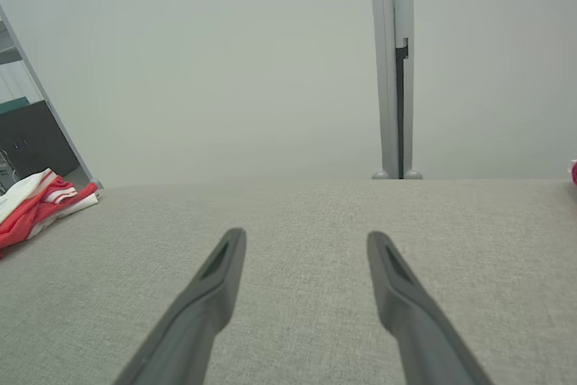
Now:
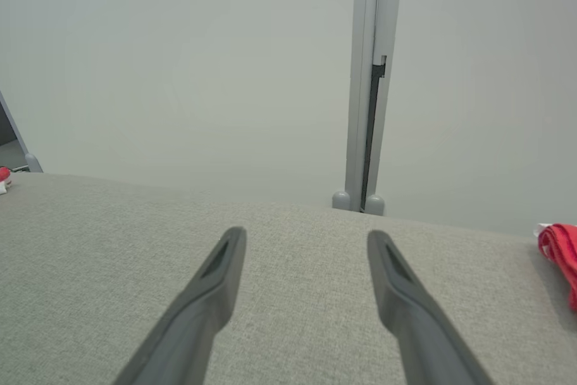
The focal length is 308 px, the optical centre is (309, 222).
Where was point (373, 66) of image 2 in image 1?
[396, 50]
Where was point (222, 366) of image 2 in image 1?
[321, 289]
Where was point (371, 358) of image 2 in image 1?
[437, 271]
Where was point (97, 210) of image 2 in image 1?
[182, 204]
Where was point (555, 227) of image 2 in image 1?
out of view
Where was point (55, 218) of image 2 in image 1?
[150, 213]
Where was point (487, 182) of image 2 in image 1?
[520, 142]
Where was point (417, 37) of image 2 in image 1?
[435, 16]
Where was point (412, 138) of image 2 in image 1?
[441, 110]
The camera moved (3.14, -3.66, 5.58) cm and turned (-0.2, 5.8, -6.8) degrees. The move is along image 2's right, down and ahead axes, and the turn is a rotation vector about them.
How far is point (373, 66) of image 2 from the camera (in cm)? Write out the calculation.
In image 1: (396, 50)
Lens distortion: small
Corrected for the turn = (396, 50) rotated by (0.2, -5.8, 6.8) degrees = (382, 63)
Disparity in x = 382 - 373 = 9 px, too small to triangulate
Depth ~ 51.8 cm
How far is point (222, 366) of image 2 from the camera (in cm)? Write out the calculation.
In image 1: (321, 289)
Lens distortion: small
Corrected for the turn = (321, 289) rotated by (0.2, -5.8, 6.8) degrees = (282, 287)
Disparity in y = 287 - 366 = -79 px
Pixels from centre = 287 - 222 = 65 px
Depth = (focal length * move down - pixels from centre * move ahead) / disparity = (308 * (-3.66) - 65 * 5.58) / (-79) = (-1127.28 - 362.7) / (-79) = -1489.98 / (-79) = 18.9 cm
